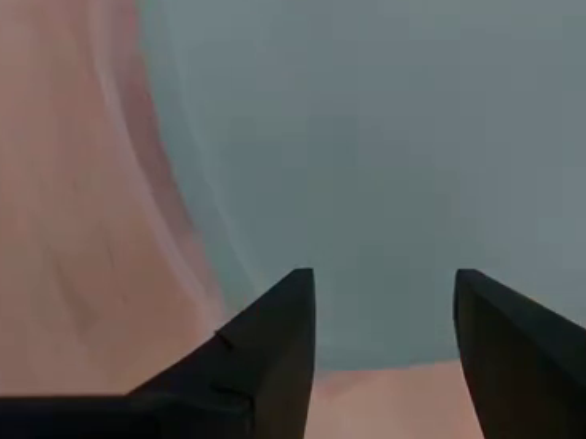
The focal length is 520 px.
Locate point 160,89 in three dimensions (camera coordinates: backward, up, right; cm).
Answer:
(-24.2, 6.0, -6.1)

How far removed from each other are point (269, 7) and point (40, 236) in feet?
0.492

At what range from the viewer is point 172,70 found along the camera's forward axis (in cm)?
24.3

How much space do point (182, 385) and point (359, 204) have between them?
8.29 inches

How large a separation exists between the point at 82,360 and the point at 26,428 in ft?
0.700

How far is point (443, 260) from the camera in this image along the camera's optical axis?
274 millimetres

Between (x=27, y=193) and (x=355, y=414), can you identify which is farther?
(x=355, y=414)

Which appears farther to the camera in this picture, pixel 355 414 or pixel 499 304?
pixel 355 414

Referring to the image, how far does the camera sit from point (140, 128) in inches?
9.46

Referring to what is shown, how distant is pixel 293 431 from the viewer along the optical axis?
0.081 meters

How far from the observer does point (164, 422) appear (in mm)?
36

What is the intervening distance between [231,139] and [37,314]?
0.370 ft

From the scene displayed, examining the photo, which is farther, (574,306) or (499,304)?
(574,306)

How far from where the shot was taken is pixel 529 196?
0.290m

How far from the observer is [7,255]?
0.226 meters

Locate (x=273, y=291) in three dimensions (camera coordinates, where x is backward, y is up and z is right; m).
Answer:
(-0.091, -0.013, -0.003)

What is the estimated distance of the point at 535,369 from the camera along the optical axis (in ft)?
0.223

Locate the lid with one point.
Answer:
[445, 121]
